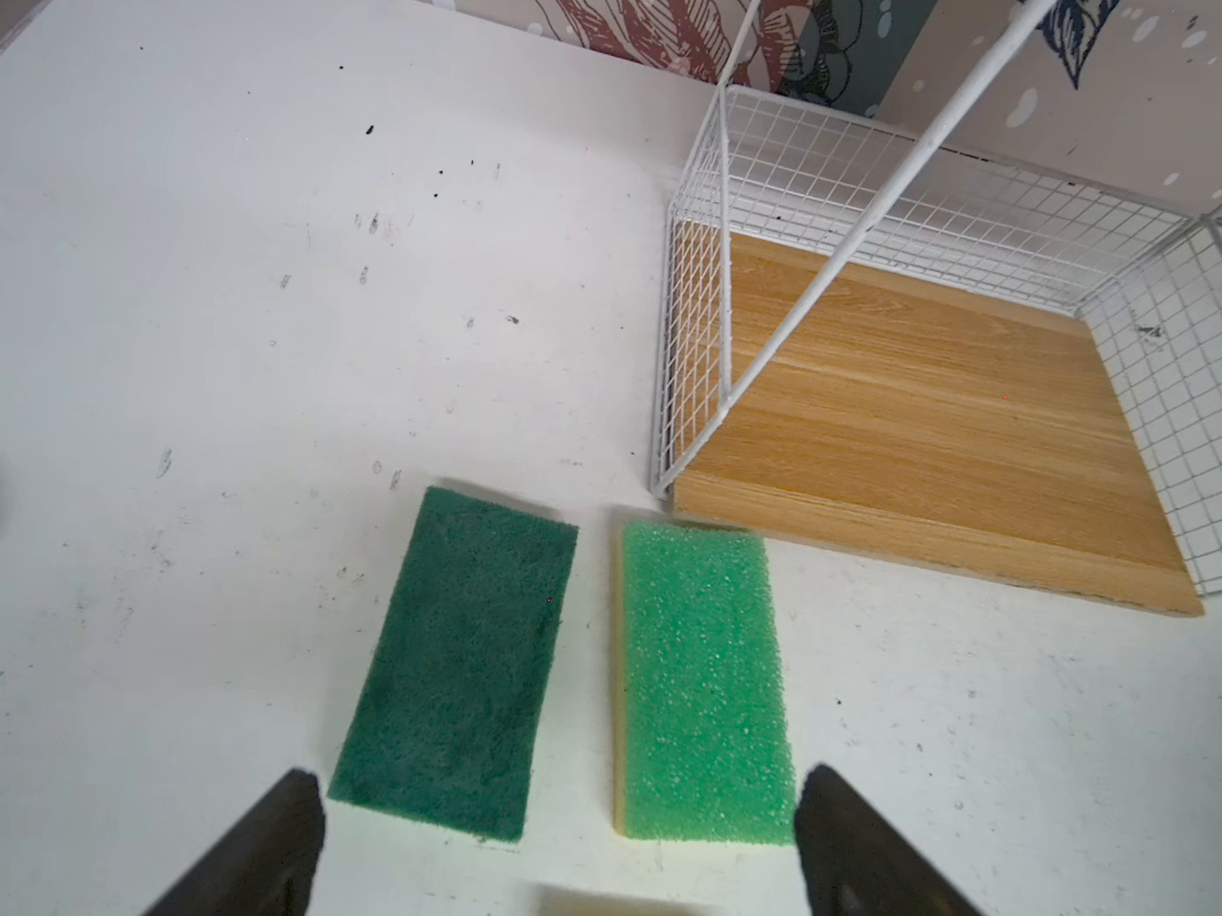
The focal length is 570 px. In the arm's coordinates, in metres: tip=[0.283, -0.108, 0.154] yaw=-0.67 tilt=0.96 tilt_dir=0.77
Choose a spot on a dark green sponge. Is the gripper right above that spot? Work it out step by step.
Dark green sponge: pixel (442, 730)
Going straight down, the gripper lands at: (484, 789)
Gap right in the image ≈ -0.016 m
Gap up in the image ≈ 0.018 m
Image right, in the arm's axes = (cos(yaw), sin(yaw)) = (cos(-0.67), sin(-0.67)) = (0.784, -0.621)
Image up, in the arm's axes = (-sin(yaw), cos(yaw)) = (0.621, 0.784)
Move = gap right × image right + gap up × image up = -0.016 × (0.784, -0.621) + 0.018 × (0.621, 0.784) = (-0.001, 0.024) m
Target = tip + move = (0.283, -0.108) + (-0.001, 0.024) = (0.282, -0.084) m
Length of the move = √((-0.001)² + 0.024²) = 0.024 m
Lined up (within 0.02 m)? 0.024 ≥ 0.02, so no
